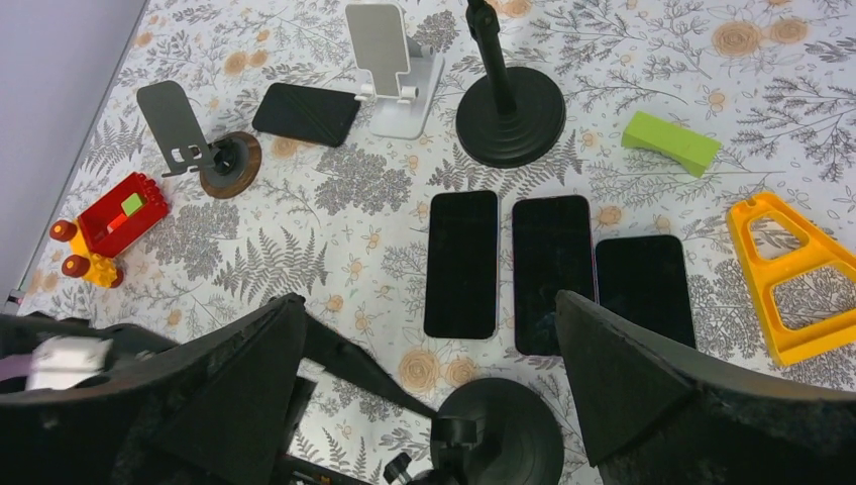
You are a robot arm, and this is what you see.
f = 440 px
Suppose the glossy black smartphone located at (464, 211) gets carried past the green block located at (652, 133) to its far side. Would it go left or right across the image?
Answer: right
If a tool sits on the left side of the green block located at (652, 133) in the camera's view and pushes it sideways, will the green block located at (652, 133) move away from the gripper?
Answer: yes
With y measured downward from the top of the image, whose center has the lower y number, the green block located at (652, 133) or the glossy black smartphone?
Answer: the green block
